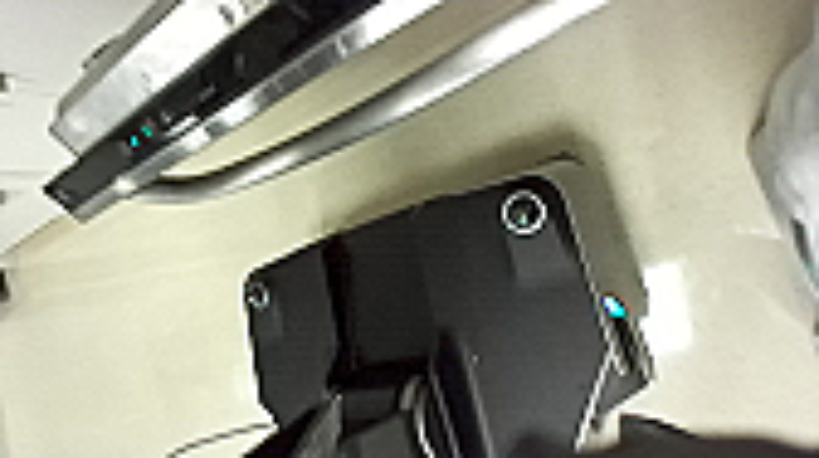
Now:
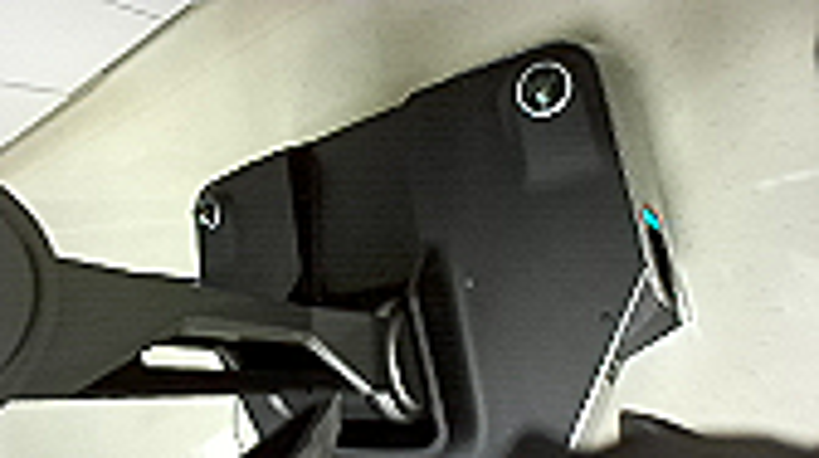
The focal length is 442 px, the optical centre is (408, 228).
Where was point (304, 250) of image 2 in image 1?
[341, 327]
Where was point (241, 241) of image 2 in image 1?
[286, 319]
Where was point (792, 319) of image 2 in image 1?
[748, 365]
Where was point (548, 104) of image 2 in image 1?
[528, 224]
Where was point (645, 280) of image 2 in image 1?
[609, 359]
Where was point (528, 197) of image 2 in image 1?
[518, 293]
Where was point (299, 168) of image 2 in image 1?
[333, 257]
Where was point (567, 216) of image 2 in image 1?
[548, 309]
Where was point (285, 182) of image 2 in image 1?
[320, 271]
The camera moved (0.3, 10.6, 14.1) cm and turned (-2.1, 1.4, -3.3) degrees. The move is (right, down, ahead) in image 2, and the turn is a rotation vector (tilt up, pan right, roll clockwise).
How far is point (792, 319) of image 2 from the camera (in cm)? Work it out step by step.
In image 1: (748, 365)
Lens distortion: small
Without the rotation = (748, 365) rotated by (2.1, -1.4, 3.3) degrees = (720, 364)
Disparity in x = 720 - 792 = -72 px
Pixels from centre = 720 - 408 = 312 px
Depth = (focal length × move right - pixels from centre × move ahead) / disparity = (442 × 0.3 - 312 × 14.1) / (-72) = (132.6 - 4399.2) / (-72) = -4266.6 / (-72) = 59.3 cm
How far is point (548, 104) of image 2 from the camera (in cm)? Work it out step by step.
In image 1: (528, 224)
Lens distortion: small
Without the rotation = (528, 224) rotated by (2.1, -1.4, 3.3) degrees = (517, 214)
Disparity in y = 214 - 104 = 110 px
Pixels from centre = 214 - 228 = -14 px
Depth = (focal length × move down - pixels from centre × move ahead) / disparity = (442 × 10.6 - (-14) × 14.1) / 110 = (4685.2 - (-197.4)) / 110 = 4882.6 / 110 = 44.4 cm
